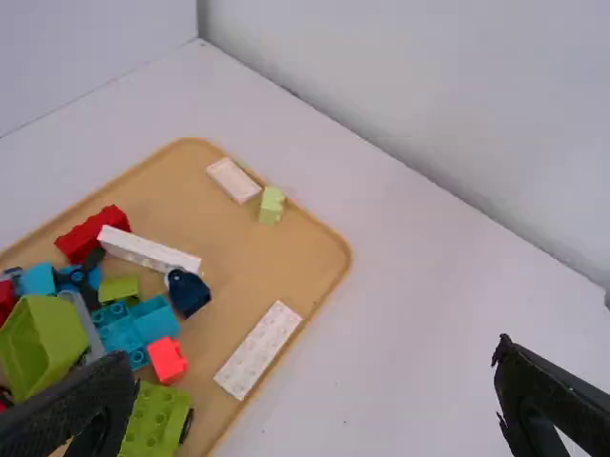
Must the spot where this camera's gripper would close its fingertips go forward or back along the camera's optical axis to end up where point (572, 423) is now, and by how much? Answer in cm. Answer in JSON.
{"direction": "back", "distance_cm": 2.7}

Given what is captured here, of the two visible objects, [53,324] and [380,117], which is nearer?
[53,324]

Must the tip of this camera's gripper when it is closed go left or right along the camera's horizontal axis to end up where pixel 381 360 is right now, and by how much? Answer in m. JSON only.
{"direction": "right", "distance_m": 0.070}

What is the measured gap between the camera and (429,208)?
510mm

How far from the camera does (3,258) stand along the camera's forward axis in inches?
13.63

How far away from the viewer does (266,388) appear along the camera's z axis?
1.123ft

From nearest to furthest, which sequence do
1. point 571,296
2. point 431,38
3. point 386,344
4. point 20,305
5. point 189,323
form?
point 20,305
point 189,323
point 386,344
point 431,38
point 571,296

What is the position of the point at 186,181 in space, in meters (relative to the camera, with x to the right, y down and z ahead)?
(-0.150, -0.060, 0.440)

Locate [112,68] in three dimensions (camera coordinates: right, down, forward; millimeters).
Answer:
(-268, -220, 492)

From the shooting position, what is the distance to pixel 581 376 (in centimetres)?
42.3

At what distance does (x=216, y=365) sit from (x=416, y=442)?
200 mm

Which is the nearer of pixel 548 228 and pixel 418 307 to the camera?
pixel 418 307

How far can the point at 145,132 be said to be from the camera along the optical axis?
47.0cm

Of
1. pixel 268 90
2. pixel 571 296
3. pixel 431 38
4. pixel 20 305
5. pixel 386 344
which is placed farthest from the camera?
pixel 268 90

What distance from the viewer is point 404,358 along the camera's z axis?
0.387 m

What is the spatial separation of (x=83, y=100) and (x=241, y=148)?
0.212m

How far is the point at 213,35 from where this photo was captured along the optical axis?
24.31 inches

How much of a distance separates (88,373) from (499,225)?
1.802ft

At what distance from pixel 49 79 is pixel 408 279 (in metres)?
0.480

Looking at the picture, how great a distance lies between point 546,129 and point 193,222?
0.428 meters

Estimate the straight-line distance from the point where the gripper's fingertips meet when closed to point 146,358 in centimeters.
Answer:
26.8

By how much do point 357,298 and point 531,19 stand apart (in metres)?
0.343

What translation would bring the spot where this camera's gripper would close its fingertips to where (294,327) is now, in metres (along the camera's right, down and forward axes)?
(-0.019, 0.060, 0.271)

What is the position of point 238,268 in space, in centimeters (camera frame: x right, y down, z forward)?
(-7.9, 3.8, 39.7)

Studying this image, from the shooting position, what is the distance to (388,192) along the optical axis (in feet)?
1.669

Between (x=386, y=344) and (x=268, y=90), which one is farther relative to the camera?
(x=268, y=90)

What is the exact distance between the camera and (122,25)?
0.468 meters
